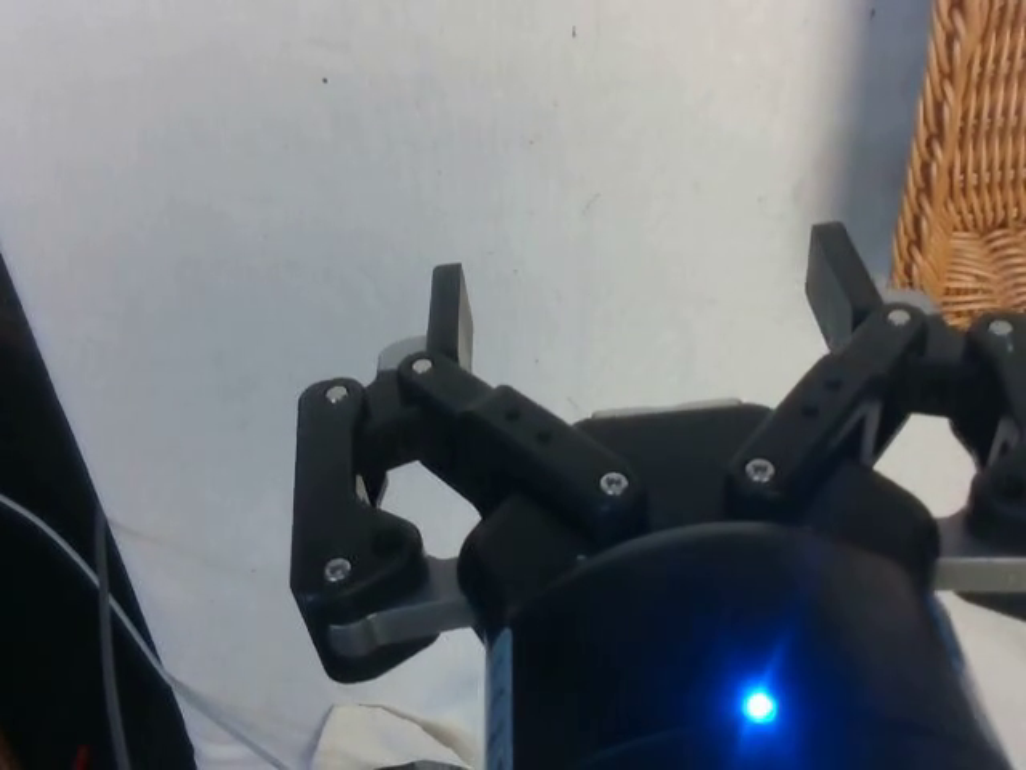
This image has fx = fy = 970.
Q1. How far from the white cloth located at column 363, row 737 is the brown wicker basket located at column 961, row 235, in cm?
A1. 59.0

